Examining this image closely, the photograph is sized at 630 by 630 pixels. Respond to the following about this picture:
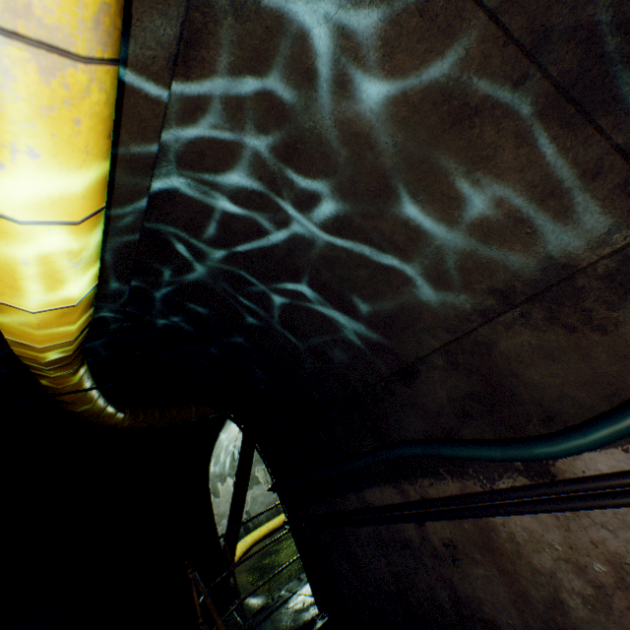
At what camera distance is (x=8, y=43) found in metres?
0.70

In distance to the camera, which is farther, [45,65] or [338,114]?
[338,114]

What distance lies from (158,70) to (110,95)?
0.74 meters

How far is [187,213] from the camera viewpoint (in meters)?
2.34

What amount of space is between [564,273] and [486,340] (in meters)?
0.62

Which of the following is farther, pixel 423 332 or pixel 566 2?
pixel 423 332

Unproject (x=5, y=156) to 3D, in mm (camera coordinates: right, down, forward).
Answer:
(-828, -425, 843)

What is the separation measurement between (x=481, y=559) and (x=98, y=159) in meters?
3.47

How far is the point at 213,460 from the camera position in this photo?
1188 cm

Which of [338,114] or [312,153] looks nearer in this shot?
[338,114]

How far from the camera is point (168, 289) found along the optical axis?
120 inches

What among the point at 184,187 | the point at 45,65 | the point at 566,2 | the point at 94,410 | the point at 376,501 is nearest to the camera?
the point at 45,65

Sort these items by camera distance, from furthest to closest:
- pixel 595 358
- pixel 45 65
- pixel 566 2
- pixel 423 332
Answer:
pixel 423 332
pixel 595 358
pixel 566 2
pixel 45 65

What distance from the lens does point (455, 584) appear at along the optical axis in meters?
2.67

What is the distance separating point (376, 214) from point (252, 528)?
14214 mm

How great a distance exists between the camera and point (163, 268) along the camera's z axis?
2793mm

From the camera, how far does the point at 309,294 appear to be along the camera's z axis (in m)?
2.88

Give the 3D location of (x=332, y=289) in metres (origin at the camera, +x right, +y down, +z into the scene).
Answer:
(0.15, -0.22, 2.75)

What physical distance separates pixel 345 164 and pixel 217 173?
0.85 meters

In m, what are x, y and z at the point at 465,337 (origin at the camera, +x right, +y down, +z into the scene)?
(1.10, 0.16, 2.31)

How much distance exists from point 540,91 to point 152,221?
2.49 metres

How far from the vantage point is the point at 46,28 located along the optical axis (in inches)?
28.2

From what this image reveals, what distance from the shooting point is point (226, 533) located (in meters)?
5.38
